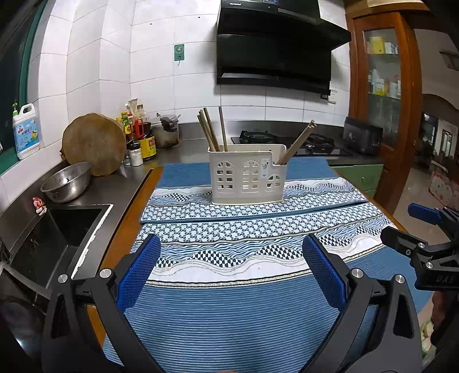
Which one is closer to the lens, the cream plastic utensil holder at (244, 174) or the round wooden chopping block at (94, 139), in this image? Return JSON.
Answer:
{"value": "cream plastic utensil holder"}
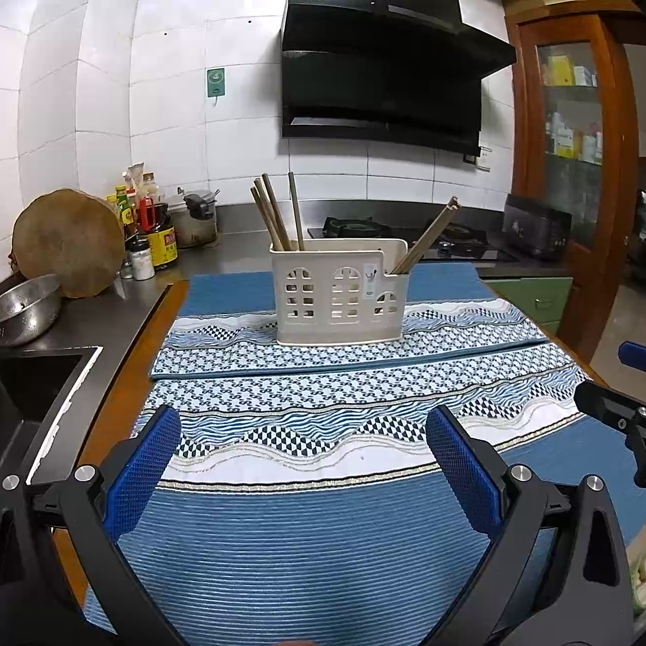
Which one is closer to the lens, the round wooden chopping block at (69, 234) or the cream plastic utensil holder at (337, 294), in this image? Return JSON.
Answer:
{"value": "cream plastic utensil holder"}
